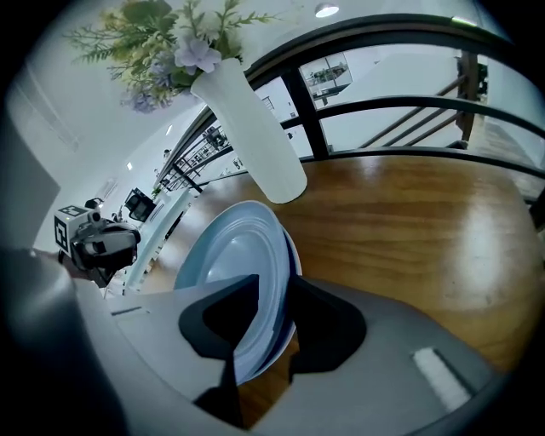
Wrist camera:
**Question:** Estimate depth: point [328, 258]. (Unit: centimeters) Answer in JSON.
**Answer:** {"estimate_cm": 15.3}

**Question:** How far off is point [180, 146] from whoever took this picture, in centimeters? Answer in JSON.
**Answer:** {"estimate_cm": 75.4}

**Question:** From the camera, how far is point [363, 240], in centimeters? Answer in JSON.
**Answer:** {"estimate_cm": 14.3}

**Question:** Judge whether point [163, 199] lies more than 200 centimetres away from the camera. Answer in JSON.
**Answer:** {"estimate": false}

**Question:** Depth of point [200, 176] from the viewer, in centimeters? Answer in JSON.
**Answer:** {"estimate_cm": 399.5}

